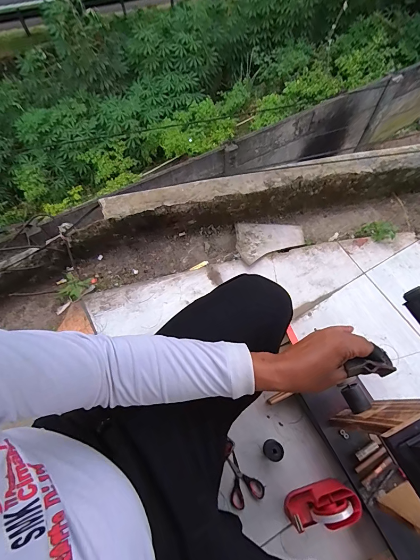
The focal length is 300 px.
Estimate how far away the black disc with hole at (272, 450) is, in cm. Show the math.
Opposite edges: (273, 439), (273, 462)
Physical span ≈ 5.7 cm
Span in the image = 462 − 439 = 23 px
Distance = focal length × physical span / span in the image = 300 × 5.7 / 23 = 74.3 cm
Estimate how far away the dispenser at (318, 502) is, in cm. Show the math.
Opposite edges: (283, 505), (362, 505)
Physical span ≈ 17.3 cm
Span in the image = 362 − 283 = 79 px
Distance = focal length × physical span / span in the image = 300 × 17.3 / 79 = 65.7 cm
